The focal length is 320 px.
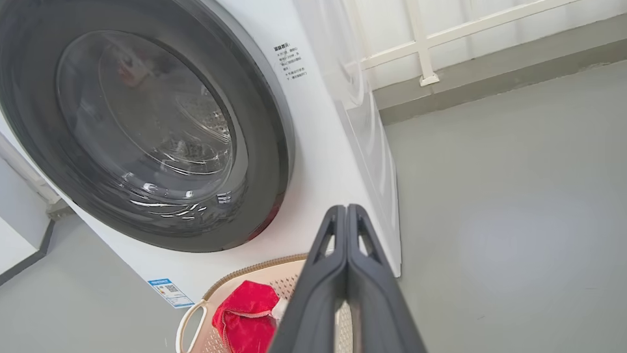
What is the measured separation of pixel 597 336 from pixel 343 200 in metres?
0.41

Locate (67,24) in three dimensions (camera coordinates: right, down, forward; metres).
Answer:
(-0.309, -0.191, 0.404)

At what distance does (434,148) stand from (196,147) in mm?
676

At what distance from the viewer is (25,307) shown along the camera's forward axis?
117.8 cm

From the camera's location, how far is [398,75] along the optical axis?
4.065ft

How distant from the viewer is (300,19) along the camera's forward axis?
1.245ft

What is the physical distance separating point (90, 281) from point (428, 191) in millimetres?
1129

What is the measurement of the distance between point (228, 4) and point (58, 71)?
291 millimetres

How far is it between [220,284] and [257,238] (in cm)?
12.6

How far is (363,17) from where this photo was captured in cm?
111.8

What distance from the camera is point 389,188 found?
684 millimetres

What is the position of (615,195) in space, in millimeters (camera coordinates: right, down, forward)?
(585, 39, 573)

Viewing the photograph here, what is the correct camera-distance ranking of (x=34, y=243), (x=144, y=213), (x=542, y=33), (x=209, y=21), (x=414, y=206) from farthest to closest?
(x=34, y=243)
(x=542, y=33)
(x=414, y=206)
(x=144, y=213)
(x=209, y=21)

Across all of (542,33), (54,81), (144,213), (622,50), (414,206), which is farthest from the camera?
(542,33)

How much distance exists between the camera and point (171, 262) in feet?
2.31

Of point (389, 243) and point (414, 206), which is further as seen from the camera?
point (414, 206)

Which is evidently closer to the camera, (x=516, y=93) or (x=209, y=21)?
(x=209, y=21)

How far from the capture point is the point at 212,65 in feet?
1.27

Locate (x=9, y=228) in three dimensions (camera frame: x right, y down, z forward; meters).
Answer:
(-1.192, 0.203, 1.297)

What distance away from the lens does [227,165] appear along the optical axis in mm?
539

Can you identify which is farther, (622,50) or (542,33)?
(542,33)

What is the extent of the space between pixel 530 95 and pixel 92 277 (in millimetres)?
1573

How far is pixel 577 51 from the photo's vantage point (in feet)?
3.16
